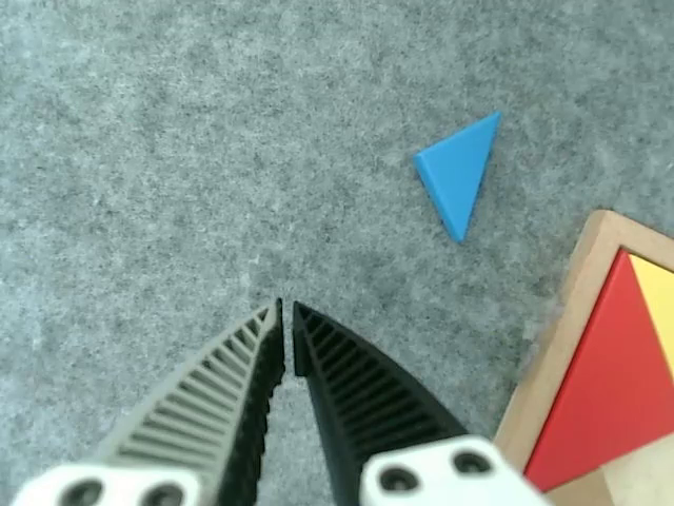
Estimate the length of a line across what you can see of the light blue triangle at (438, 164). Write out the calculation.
Physical span ≈ 2.5 cm
Endpoints: (414, 157), (482, 178)
Span in pixels = √((482 − 414)² + (178 − 157)²) = 71 px
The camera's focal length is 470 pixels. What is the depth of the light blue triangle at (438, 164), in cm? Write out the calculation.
Distance = focal length × physical span / span in pixels = 470 × 2.5 / 71 = 16.5 cm
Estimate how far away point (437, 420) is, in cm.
8.5
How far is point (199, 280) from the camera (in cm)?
16.7
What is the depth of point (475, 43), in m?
0.177
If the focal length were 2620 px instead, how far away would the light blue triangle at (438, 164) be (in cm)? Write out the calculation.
Distance = focal length × physical span / span in pixels = 2620 × 2.5 / 71 = 92.3 cm
